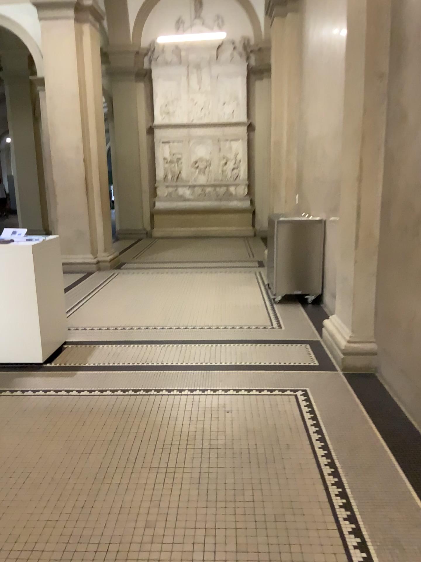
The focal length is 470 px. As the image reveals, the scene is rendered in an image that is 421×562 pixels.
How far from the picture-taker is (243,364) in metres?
3.76

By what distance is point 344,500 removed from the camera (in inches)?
84.0

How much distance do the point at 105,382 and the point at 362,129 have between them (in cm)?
265

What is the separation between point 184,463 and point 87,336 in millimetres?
2337

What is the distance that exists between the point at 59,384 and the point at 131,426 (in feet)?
2.91

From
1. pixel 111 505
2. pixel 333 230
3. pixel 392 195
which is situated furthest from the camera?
pixel 333 230

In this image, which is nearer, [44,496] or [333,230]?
[44,496]

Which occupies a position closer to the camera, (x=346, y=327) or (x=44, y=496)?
(x=44, y=496)

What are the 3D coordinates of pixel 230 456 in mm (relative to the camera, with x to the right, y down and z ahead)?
(111, 975, 2498)

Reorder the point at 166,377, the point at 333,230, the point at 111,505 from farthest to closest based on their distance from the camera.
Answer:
the point at 333,230 → the point at 166,377 → the point at 111,505

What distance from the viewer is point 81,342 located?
4359mm

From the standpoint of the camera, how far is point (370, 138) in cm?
332

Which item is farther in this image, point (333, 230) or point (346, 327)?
point (333, 230)

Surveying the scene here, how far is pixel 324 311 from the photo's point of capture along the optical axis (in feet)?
15.8

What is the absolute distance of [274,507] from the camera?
6.91 feet

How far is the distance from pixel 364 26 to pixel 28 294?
3176 millimetres

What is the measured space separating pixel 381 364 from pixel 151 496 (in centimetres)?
208

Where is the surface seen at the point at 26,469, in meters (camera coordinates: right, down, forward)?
(-0.95, 1.01, 2.41)

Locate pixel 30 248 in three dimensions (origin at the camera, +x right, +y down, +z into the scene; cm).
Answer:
(-141, -21, 368)

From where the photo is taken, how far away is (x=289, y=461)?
245 cm

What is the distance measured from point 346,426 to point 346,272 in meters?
1.35

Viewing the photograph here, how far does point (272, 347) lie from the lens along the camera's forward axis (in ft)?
13.5

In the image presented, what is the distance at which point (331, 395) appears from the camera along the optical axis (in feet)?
10.4
